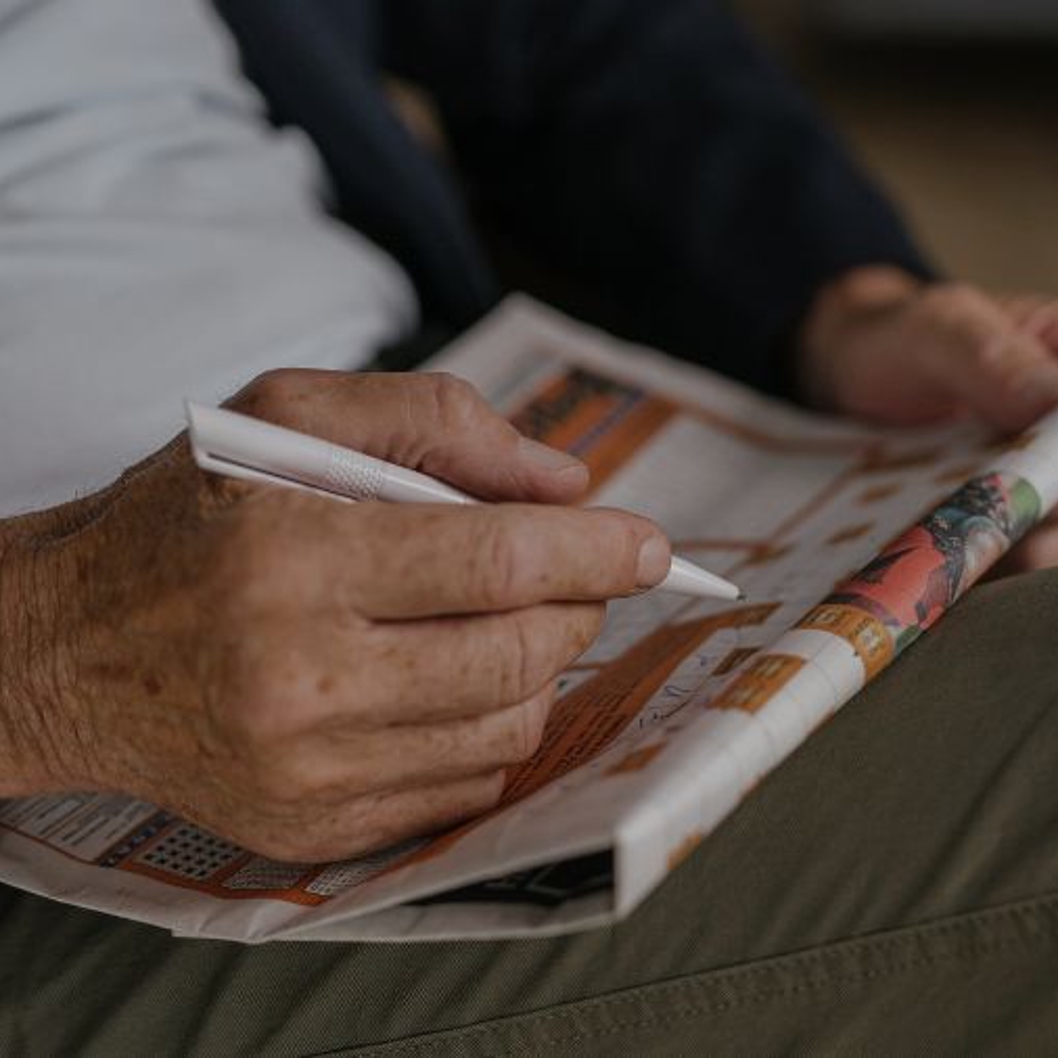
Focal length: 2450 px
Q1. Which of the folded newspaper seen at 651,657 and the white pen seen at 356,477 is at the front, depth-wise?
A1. white pen

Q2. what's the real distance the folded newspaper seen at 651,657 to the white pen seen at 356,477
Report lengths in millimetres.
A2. 119

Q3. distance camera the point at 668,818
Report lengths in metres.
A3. 0.528

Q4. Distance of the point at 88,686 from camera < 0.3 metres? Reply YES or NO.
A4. NO

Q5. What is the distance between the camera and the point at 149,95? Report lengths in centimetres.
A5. 76.4

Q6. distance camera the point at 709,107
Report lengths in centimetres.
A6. 94.2

